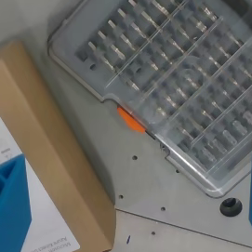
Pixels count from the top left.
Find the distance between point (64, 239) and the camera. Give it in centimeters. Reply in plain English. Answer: Relative to the camera, point (64, 239) sits at a depth of 39.1 cm.
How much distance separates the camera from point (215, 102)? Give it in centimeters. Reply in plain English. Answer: The distance from the camera to point (215, 102) is 39.9 cm.
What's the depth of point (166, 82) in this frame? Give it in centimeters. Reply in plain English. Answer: Looking through the camera, point (166, 82) is about 39.6 cm away.
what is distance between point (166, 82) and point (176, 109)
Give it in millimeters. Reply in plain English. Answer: The direct distance between point (166, 82) and point (176, 109) works out to 21 mm.
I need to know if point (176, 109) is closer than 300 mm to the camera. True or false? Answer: False.
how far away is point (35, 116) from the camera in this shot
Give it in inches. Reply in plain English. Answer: Point (35, 116) is at a depth of 14.2 in.
